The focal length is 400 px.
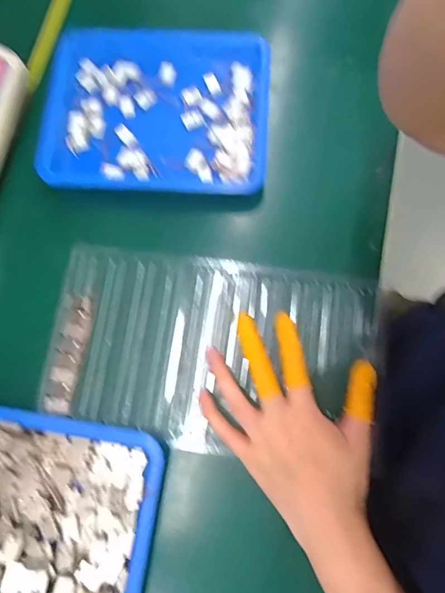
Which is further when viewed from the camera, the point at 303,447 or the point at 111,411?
the point at 111,411

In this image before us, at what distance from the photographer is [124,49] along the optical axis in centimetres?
42.2

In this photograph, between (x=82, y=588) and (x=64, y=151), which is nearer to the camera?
(x=82, y=588)

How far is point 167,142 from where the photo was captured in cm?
40.4

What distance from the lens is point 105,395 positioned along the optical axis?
34.7 centimetres

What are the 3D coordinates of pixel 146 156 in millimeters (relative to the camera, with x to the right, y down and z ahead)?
(-76, -140, 400)

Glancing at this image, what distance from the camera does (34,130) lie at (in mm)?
397

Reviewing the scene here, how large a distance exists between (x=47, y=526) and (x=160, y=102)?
404 mm

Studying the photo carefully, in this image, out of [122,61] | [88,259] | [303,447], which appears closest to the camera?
[303,447]

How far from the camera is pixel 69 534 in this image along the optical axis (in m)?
0.32

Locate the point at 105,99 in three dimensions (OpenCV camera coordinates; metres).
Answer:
(-0.122, -0.206, 0.418)

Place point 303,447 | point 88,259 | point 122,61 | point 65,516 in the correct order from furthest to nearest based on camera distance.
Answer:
point 122,61 → point 88,259 → point 65,516 → point 303,447

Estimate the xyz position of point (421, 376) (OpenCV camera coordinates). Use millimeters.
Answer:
(159, 64, 321)

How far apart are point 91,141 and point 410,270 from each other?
3.819 feet

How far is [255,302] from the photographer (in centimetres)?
36.6

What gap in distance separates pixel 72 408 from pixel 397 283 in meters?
1.25

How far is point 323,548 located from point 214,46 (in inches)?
18.03

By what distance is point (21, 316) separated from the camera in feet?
1.20

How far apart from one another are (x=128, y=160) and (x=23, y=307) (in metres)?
0.17

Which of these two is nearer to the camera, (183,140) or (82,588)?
(82,588)

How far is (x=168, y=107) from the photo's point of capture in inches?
16.26

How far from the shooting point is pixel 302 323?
1.194ft

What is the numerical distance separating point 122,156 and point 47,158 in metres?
0.07
